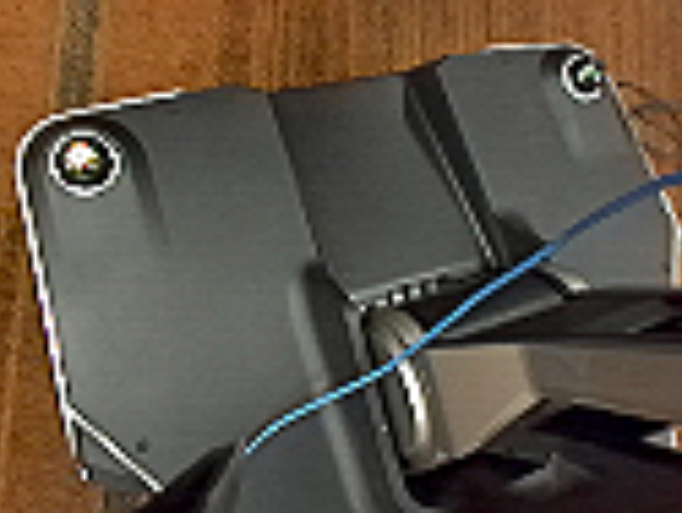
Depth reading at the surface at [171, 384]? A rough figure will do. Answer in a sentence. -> The distance from the camera to the surface at [171, 384] comes out to 38 centimeters.
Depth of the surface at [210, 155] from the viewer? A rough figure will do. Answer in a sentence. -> The estimated depth of the surface at [210, 155] from the camera is 43 centimeters.
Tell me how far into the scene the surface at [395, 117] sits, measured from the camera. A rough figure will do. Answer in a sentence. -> The distance from the camera to the surface at [395, 117] comes out to 54 centimeters.
